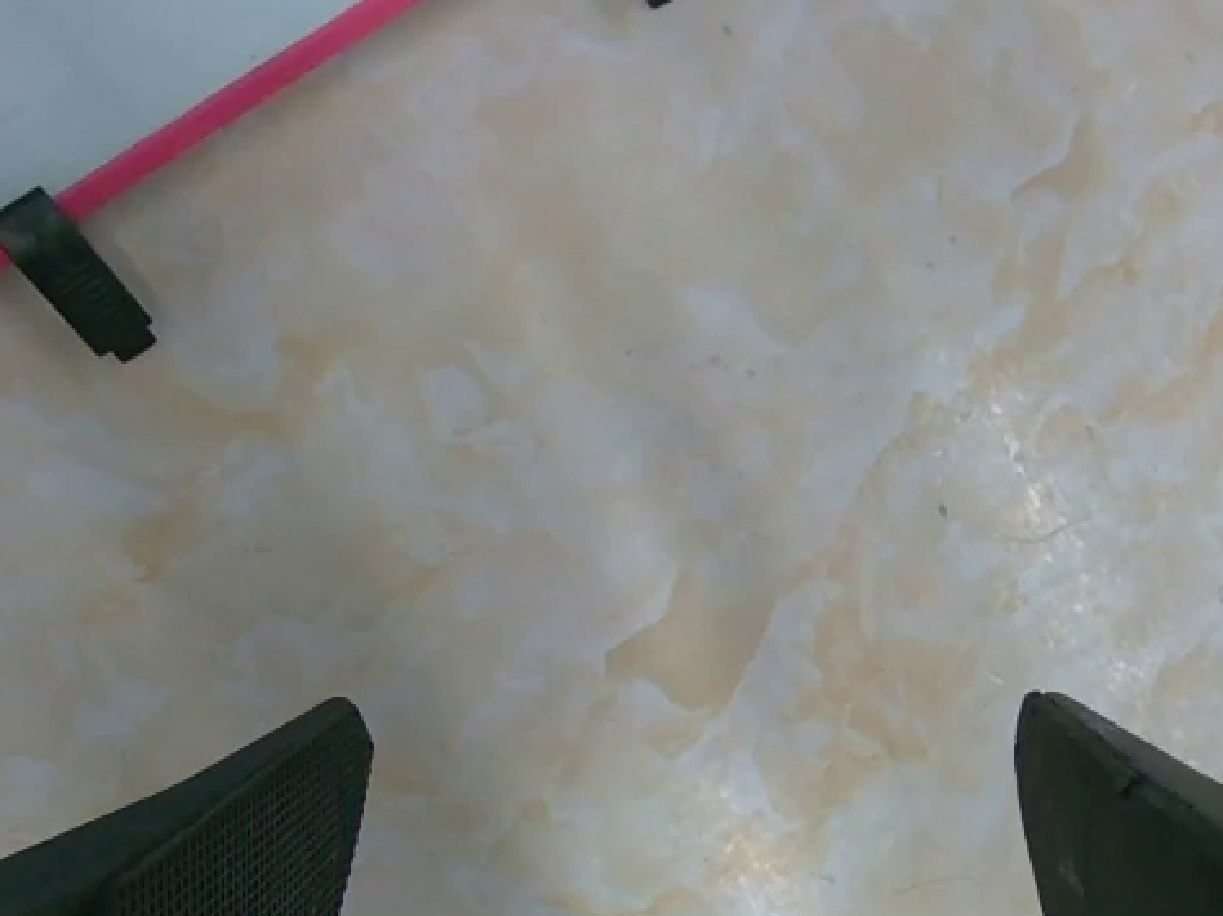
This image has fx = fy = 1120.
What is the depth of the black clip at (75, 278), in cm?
20.3
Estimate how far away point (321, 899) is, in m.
0.13
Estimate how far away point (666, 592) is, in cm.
26.5
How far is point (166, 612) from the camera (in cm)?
25.1
